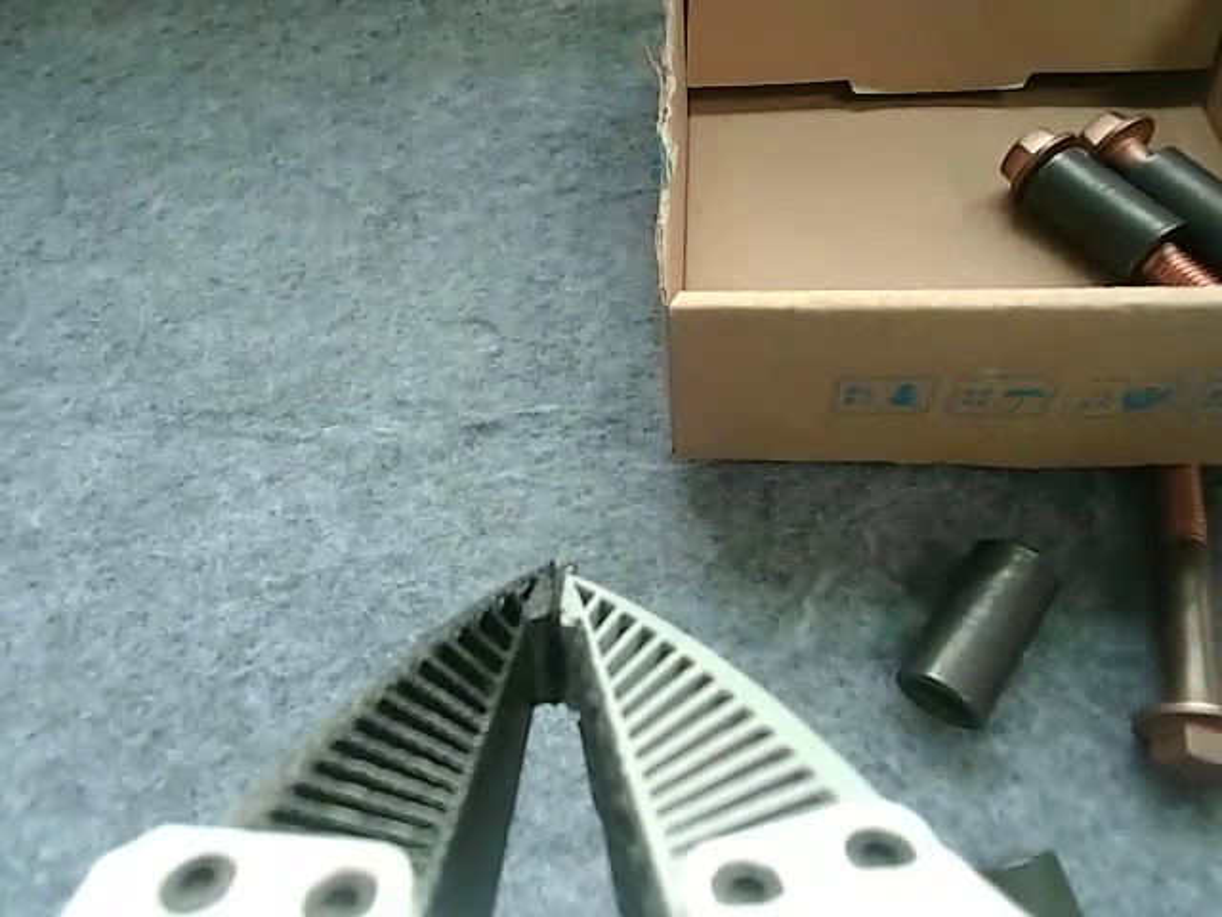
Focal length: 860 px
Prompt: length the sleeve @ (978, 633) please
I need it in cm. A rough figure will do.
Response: That's around 4 cm.

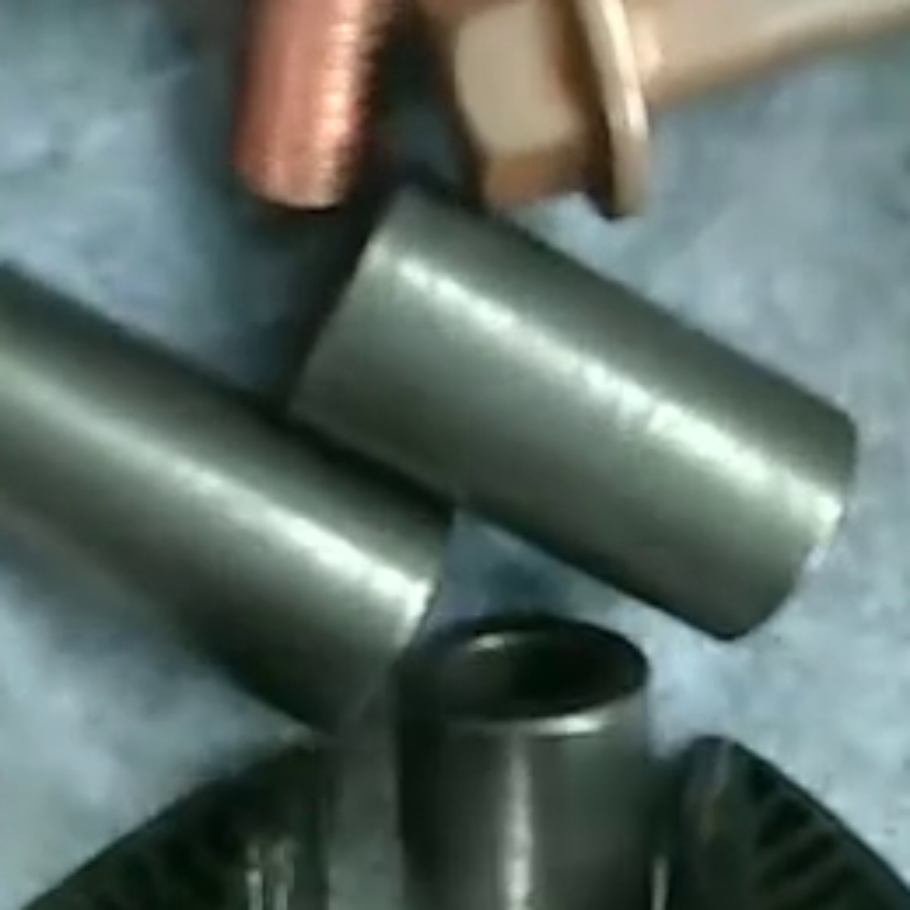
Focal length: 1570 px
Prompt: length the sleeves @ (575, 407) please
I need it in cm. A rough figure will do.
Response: That's around 3 cm.

